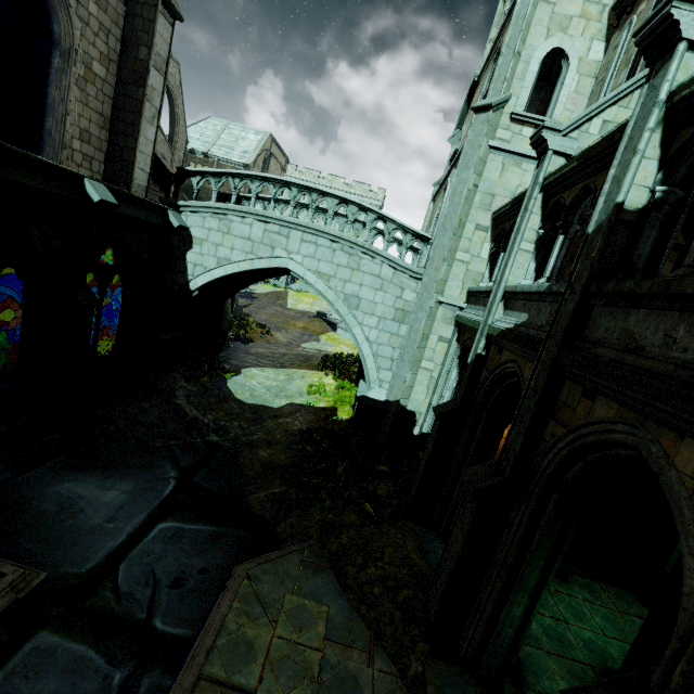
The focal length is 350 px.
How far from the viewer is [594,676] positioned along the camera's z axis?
5.99m

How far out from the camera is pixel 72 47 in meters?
9.65

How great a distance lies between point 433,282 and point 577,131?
4864 mm

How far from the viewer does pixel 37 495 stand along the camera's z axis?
707cm

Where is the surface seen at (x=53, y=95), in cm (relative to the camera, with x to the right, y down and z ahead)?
(-824, -705, 975)

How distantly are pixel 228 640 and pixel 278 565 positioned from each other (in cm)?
159

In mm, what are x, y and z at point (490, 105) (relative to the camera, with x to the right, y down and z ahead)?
(4037, -6779, 9750)

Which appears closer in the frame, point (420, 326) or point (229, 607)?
point (229, 607)

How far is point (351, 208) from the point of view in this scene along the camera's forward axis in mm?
11516

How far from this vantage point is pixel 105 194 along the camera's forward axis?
8266 millimetres

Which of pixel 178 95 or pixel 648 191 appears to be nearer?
pixel 648 191

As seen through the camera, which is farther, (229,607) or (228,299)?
(228,299)

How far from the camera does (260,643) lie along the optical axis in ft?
17.0

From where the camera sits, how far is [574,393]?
460 cm

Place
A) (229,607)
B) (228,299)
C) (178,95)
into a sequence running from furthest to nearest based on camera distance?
(178,95), (228,299), (229,607)

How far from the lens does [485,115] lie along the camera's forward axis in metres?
9.98

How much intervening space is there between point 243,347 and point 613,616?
18.7m

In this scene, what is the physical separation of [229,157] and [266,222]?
137ft

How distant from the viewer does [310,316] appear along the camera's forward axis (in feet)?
126

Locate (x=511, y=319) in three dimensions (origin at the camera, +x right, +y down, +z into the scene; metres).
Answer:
(3.42, -0.58, 7.22)

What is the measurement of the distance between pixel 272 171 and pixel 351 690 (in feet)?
195

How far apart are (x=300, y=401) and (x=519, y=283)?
9.75 meters

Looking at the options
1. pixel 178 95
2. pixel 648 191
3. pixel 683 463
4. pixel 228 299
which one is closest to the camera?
pixel 683 463
